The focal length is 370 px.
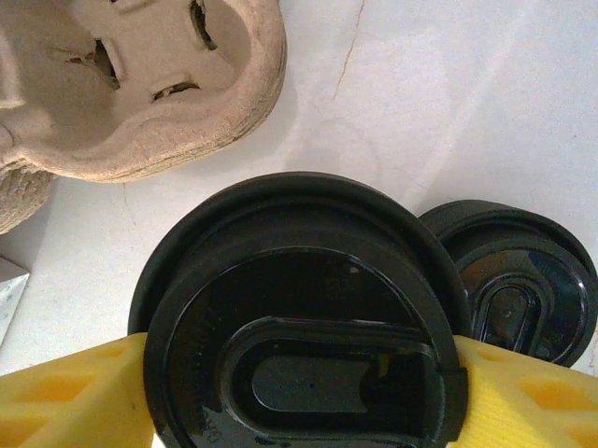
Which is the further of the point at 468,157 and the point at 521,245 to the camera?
the point at 468,157

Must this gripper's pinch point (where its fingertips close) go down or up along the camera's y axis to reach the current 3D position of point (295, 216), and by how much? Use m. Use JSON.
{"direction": "up", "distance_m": 0.035}

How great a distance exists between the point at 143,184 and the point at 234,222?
0.133 metres

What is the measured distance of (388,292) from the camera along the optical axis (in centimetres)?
7.8

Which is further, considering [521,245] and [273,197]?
[521,245]

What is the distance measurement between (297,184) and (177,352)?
4.6 cm

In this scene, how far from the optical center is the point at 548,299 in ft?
0.506

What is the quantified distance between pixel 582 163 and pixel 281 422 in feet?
0.660

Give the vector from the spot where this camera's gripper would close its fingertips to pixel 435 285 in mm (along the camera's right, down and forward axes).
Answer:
(34, -18, 1)

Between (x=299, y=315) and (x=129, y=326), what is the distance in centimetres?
4.7

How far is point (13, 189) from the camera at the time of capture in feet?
0.466

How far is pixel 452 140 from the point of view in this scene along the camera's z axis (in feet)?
0.624

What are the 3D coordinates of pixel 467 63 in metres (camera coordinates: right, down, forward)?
(0.086, -0.082, 0.184)

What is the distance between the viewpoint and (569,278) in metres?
0.153

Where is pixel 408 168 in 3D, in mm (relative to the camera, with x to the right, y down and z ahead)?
(59, -29, 193)

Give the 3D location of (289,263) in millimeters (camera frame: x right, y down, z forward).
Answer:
(-2, 8, 77)

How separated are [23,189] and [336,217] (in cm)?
13.6

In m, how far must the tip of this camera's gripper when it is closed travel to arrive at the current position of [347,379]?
0.017

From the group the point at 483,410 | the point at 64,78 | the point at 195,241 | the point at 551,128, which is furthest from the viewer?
the point at 551,128

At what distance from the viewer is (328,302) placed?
79 mm

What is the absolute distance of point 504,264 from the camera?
6.00 inches

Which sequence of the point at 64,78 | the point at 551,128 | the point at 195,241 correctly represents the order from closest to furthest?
the point at 195,241 → the point at 64,78 → the point at 551,128

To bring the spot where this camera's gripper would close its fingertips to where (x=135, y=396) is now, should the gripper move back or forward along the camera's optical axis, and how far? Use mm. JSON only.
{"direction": "back", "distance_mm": 18}

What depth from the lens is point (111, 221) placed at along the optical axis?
0.668 feet

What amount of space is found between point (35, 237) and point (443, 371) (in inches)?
8.78

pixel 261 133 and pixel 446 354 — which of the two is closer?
pixel 446 354

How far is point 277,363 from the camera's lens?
79mm
